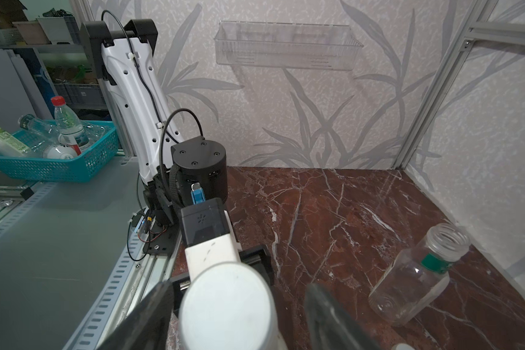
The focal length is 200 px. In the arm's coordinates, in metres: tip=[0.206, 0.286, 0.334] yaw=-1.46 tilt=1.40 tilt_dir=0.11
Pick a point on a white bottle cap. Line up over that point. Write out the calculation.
White bottle cap: pixel (226, 309)
Where the gripper would land: (238, 291)
Error right in the image ≈ -0.005 m
Error up in the image ≈ -0.011 m
Image right, in the arm's axes = (cos(yaw), sin(yaw)) = (cos(-1.46), sin(-1.46)) = (0.111, -0.994)
Image up, in the arm's axes = (-sin(yaw), cos(yaw)) = (0.994, 0.111)
Move = error right * image right + error up * image up = -0.005 * (0.111, -0.994) + (-0.011) * (0.994, 0.111) = (-0.011, 0.004) m
Goal = tip + move = (0.206, 0.286) + (-0.011, 0.004) = (0.195, 0.290) m
Length of the move = sqrt((-0.011)^2 + 0.004^2) = 0.012 m
Lined up to begin with (within 0.02 m)? 0.012 < 0.02, so yes
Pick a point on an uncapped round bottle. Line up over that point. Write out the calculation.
Uncapped round bottle: pixel (416, 280)
Where the gripper would land: (238, 291)
Error right in the image ≈ 0.266 m
Error up in the image ≈ 0.113 m
Image right, in the arm's axes = (cos(yaw), sin(yaw)) = (cos(-1.46), sin(-1.46)) = (0.111, -0.994)
Image up, in the arm's axes = (-sin(yaw), cos(yaw)) = (0.994, 0.111)
Move = error right * image right + error up * image up = 0.266 * (0.111, -0.994) + 0.113 * (0.994, 0.111) = (0.142, -0.252) m
Goal = tip + move = (0.206, 0.286) + (0.142, -0.252) = (0.348, 0.034) m
Length of the move = sqrt(0.142^2 + (-0.252)^2) = 0.289 m
Lined up to begin with (within 0.02 m)? 0.289 >= 0.02, so no
